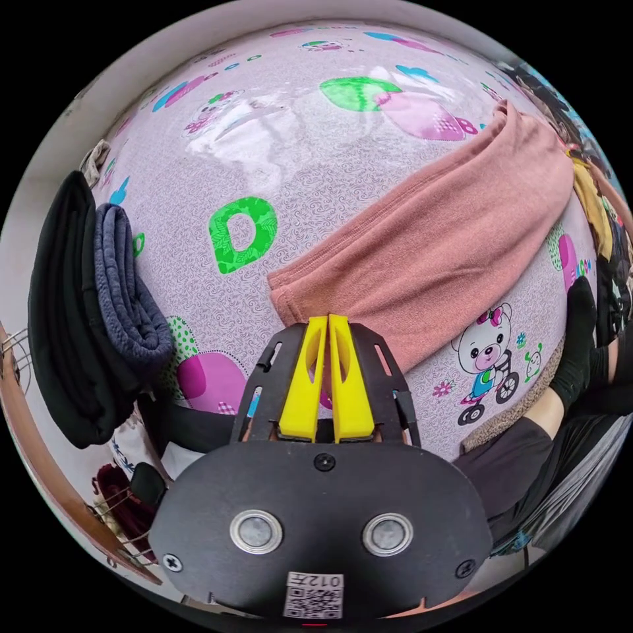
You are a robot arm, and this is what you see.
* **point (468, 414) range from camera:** 7.4 in
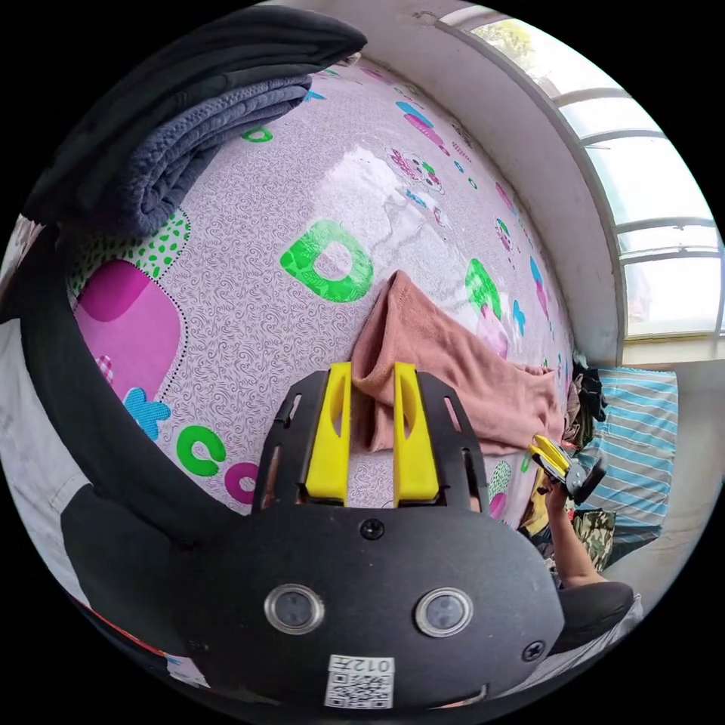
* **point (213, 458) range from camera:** 5.3 in
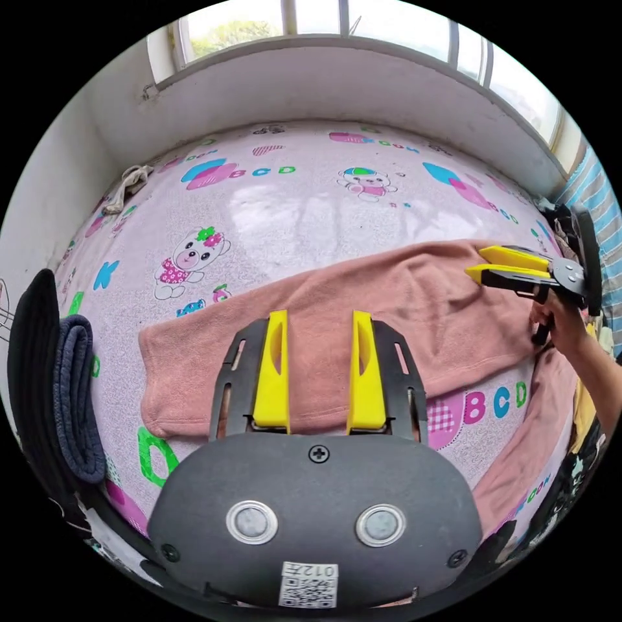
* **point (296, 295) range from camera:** 7.8 in
